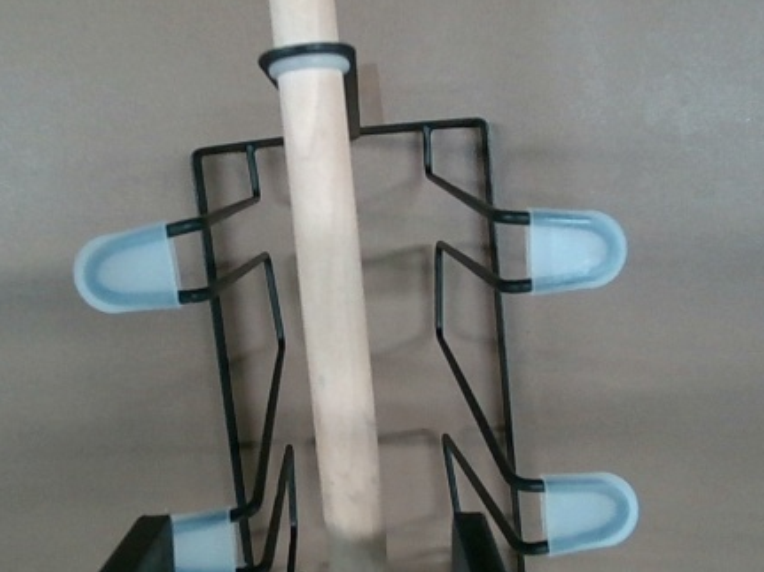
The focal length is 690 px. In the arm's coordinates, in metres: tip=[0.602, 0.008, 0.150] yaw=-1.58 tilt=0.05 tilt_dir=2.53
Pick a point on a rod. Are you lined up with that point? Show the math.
Rod: pixel (325, 312)
Where the gripper would land: (343, 374)
Error right in the image ≈ 0.004 m
Error up in the image ≈ 0.058 m
Image right, in the arm's axes = (cos(yaw), sin(yaw)) = (cos(-1.58), sin(-1.58)) = (-0.009, -1.000)
Image up, in the arm's axes = (-sin(yaw), cos(yaw)) = (1.000, -0.009)
Move = error right * image right + error up * image up = 0.004 * (-0.009, -1.000) + 0.058 * (1.000, -0.009) = (0.058, -0.005) m
Goal = tip + move = (0.602, 0.008) + (0.058, -0.005) = (0.660, 0.003) m
Distance to move = sqrt(0.058^2 + (-0.005)^2) = 0.058 m
Lined up (within 0.02 m)? 0.058 >= 0.02, so no
